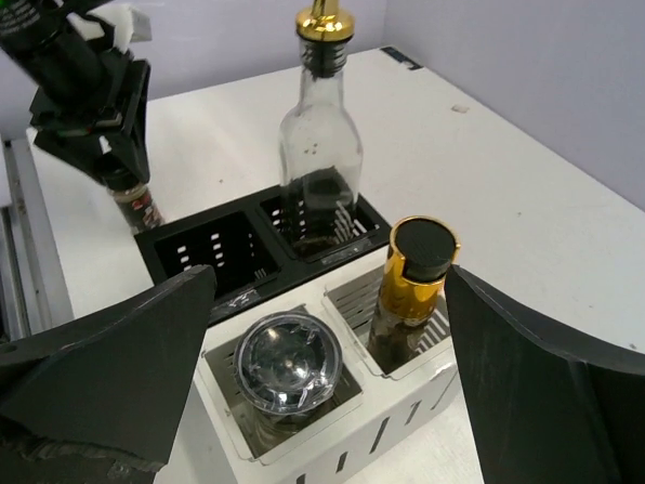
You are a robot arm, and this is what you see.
Q1. What is the fingertip distance to the gold pourer located at (323, 23), in cm?
A1. 16.0 cm

